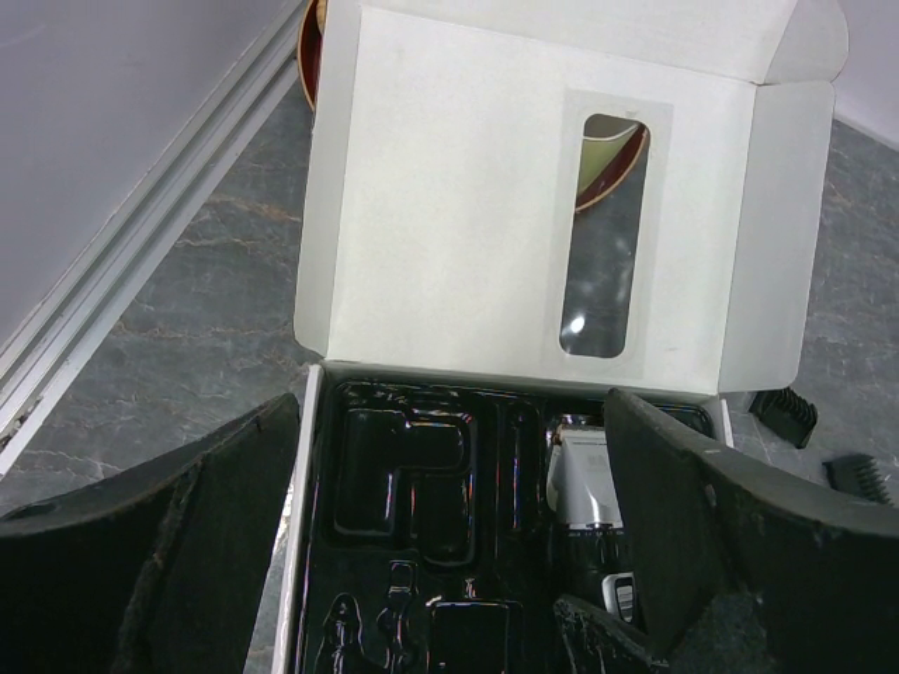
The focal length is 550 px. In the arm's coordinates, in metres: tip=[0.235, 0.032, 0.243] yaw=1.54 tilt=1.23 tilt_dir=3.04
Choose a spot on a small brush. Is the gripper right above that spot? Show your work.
Small brush: pixel (853, 473)
Where the gripper would land: (393, 480)
Gap right in the picture ≈ 0.361 m
Gap up in the picture ≈ 0.010 m
Picture right, in the arm's axes = (cos(yaw), sin(yaw)) = (cos(1.54), sin(1.54)) = (0.031, 1.000)
Picture up, in the arm's axes = (-sin(yaw), cos(yaw)) = (-1.000, 0.031)
Move = gap right · picture right + gap up · picture up = 0.361 · (0.031, 1.000) + 0.010 · (-1.000, 0.031) = (0.001, 0.361) m
New position = tip + move = (0.235, 0.032) + (0.001, 0.361) = (0.236, 0.393) m
Distance to move = √(0.001² + 0.361²) = 0.361 m
Lined up (within 0.02 m)? 0.361 ≥ 0.02, so no
